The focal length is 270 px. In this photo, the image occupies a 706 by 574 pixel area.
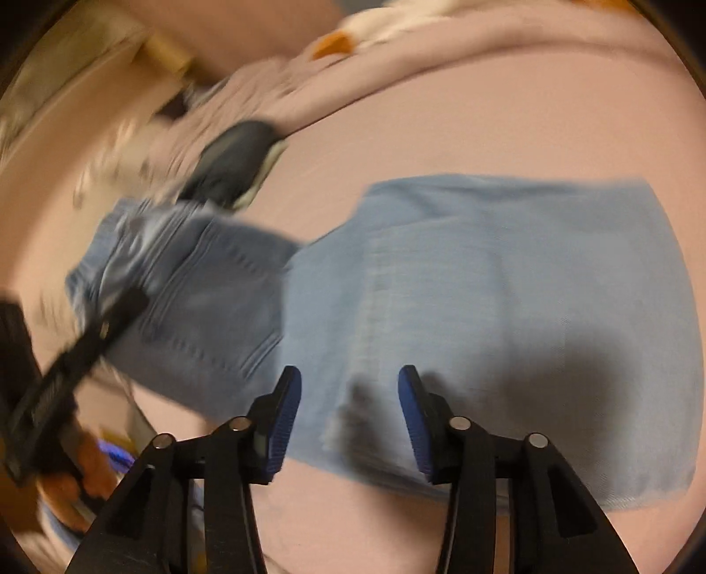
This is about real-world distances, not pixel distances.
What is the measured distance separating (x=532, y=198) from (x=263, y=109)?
27.21 inches

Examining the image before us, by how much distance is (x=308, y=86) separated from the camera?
45.6 centimetres

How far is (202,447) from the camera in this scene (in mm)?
63

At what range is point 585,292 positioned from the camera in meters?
0.108

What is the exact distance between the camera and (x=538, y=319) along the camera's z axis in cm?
12.1

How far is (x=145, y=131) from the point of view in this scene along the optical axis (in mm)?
815

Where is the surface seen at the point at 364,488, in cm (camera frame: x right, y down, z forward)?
(0.8, 11.9, 14.3)

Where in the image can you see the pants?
(441, 282)

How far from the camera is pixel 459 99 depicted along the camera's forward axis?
257 mm

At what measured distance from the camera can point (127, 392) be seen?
491 mm

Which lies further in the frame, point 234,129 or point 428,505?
point 234,129

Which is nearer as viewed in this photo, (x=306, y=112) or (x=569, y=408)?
(x=569, y=408)

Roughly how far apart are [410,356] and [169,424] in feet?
1.315

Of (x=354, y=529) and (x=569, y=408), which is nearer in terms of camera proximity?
(x=569, y=408)

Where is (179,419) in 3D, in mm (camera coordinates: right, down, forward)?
(-249, 175, 312)

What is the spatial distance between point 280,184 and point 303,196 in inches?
4.25

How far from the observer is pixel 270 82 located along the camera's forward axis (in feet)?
2.669

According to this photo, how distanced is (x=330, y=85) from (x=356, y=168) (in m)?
0.292
